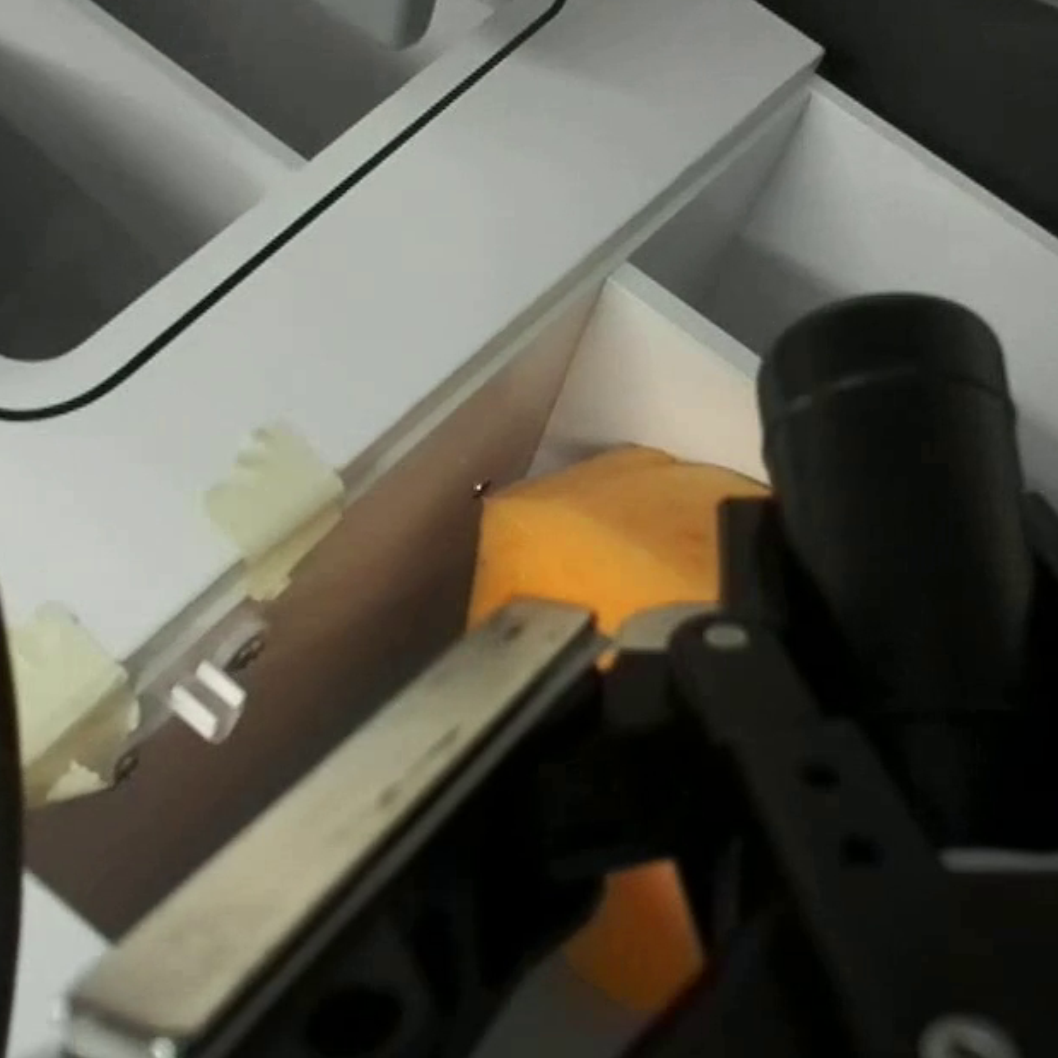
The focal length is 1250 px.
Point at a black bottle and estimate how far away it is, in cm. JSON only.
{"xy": [893, 434], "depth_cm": 14.5}
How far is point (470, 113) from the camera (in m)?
0.315
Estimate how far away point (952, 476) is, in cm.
14.3
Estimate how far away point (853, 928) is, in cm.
7.9
